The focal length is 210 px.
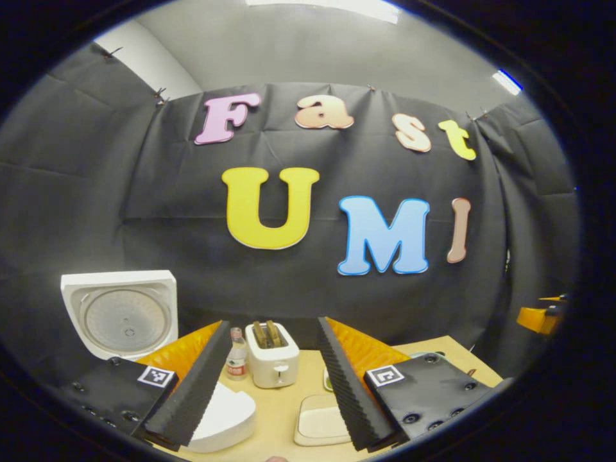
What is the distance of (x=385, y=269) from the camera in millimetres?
729

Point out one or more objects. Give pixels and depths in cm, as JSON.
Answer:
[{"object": "toaster", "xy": [272, 355], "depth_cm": 46.3}, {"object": "bottle", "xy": [237, 355], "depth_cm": 47.2}]

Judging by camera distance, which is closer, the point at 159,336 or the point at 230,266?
the point at 159,336

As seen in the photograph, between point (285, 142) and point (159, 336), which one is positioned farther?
point (285, 142)

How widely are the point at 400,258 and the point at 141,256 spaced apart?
42.86 inches

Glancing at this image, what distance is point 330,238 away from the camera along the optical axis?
73.5 cm

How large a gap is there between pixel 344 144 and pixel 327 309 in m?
0.73

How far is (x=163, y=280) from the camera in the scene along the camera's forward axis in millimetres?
329

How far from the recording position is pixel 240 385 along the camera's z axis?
0.45 metres

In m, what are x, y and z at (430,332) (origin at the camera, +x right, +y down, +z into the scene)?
(0.604, 0.522, 0.722)

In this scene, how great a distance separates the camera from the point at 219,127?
29.01 inches

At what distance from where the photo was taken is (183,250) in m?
0.70

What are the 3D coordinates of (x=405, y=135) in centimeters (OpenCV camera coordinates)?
(45.0, -47.1, 74.5)

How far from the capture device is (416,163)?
28.96 inches

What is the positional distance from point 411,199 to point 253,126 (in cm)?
72.8

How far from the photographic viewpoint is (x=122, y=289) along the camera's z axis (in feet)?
0.81

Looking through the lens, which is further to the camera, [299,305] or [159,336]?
[299,305]

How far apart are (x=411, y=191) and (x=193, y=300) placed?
3.341 feet
